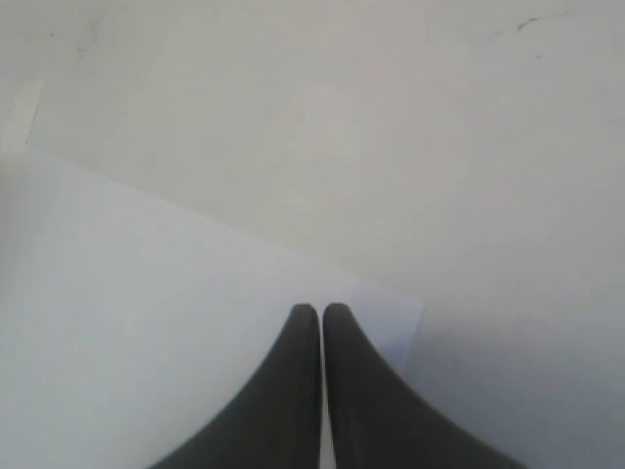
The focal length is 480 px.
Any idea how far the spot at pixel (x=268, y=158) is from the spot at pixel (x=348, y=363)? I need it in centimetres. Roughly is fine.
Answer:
9 cm
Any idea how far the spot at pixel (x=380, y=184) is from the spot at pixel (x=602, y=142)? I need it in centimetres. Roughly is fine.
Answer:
6 cm
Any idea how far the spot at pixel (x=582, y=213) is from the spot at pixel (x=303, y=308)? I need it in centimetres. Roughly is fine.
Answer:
7 cm
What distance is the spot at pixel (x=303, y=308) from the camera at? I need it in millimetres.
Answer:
113 mm
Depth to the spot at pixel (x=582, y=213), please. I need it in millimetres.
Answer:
114 mm
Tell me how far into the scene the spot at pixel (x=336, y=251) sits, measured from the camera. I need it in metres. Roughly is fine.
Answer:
0.14 m
